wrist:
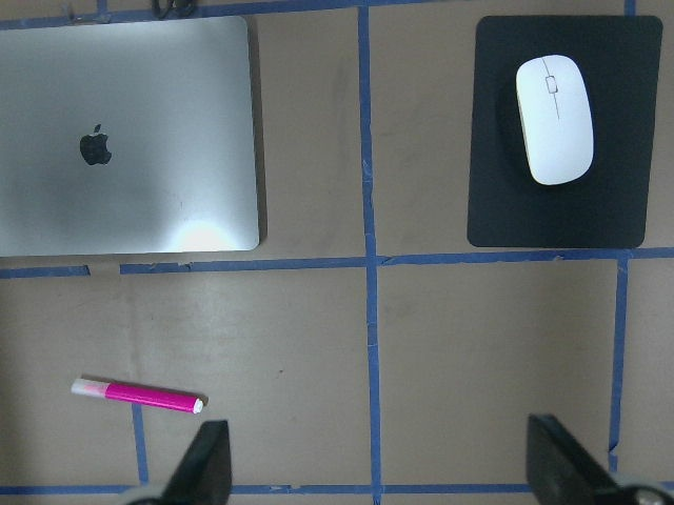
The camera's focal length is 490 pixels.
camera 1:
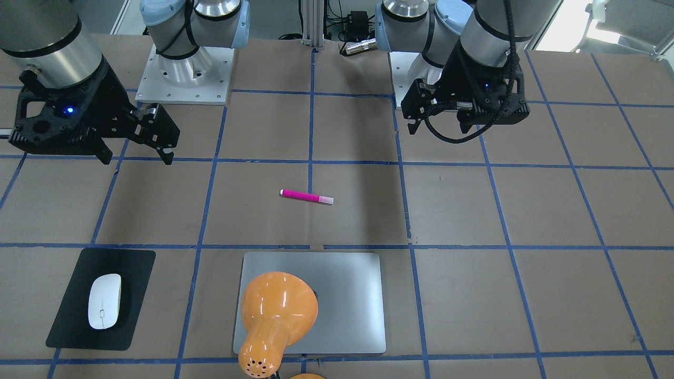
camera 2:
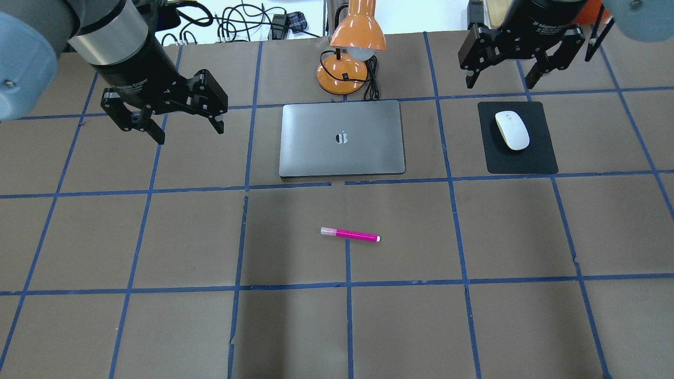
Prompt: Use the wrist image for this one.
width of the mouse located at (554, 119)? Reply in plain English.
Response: Just about 6.0 cm.

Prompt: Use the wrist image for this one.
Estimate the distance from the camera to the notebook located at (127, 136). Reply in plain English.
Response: The camera is 46.4 cm from the notebook located at (127, 136).

